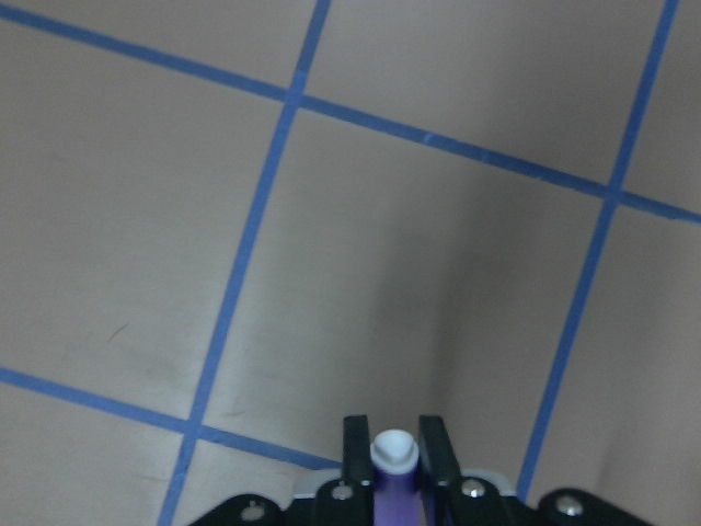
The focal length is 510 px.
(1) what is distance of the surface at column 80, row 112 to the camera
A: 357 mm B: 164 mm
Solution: A
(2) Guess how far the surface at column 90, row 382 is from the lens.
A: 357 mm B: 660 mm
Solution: A
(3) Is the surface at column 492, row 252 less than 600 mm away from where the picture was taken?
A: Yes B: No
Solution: A
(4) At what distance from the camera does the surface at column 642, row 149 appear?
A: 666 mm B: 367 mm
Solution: B
